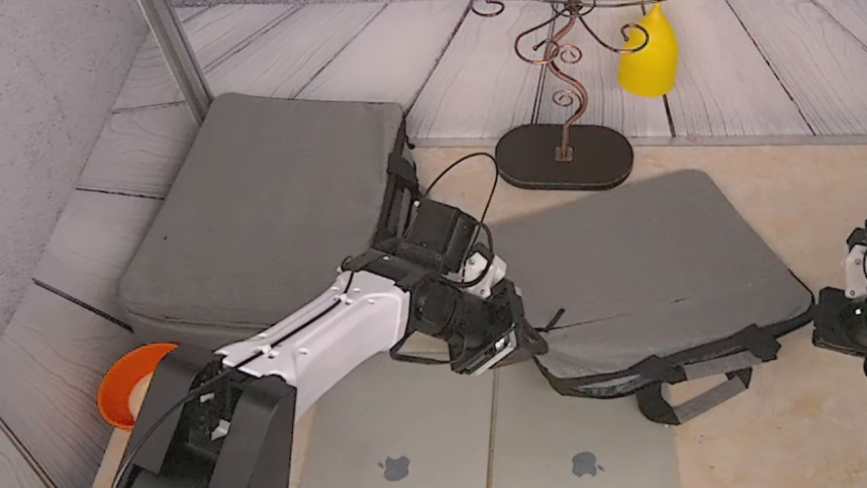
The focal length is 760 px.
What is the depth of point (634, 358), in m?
0.90
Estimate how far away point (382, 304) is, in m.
0.62
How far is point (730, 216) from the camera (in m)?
1.12
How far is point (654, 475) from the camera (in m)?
0.88
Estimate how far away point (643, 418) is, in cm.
91.2
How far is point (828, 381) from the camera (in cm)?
96.5
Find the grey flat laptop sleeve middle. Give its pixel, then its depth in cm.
(246, 225), 102.7 cm
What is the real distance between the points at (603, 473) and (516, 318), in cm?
23.6
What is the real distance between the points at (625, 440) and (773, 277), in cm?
30.7
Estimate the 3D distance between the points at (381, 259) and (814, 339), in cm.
49.7
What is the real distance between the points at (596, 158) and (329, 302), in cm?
66.4
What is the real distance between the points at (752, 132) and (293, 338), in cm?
92.0
